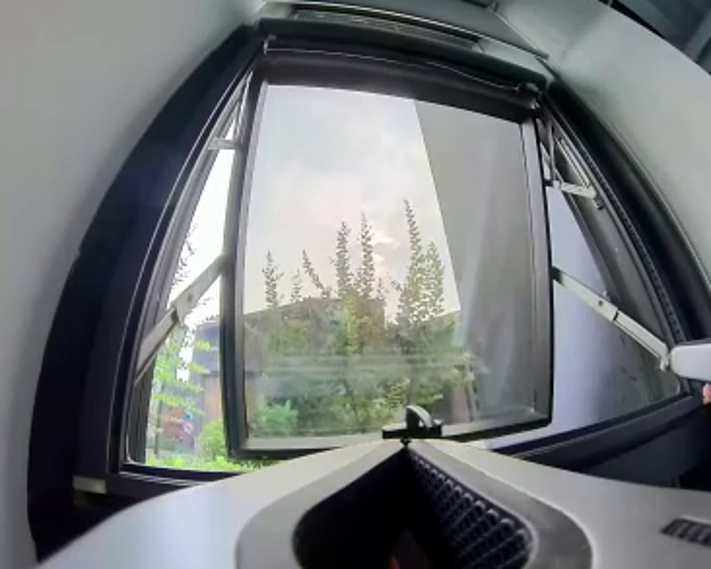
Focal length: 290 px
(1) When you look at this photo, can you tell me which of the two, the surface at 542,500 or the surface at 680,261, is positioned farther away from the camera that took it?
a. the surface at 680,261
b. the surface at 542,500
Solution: a. the surface at 680,261
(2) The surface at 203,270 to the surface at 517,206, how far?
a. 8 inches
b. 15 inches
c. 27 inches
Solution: c. 27 inches
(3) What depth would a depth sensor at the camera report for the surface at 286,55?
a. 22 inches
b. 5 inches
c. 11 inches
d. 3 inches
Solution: a. 22 inches
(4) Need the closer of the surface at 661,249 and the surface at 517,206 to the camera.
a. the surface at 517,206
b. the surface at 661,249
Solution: b. the surface at 661,249
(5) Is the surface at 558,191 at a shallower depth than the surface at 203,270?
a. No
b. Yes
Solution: a. No
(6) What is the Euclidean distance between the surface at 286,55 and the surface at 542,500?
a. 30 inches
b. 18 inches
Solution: a. 30 inches
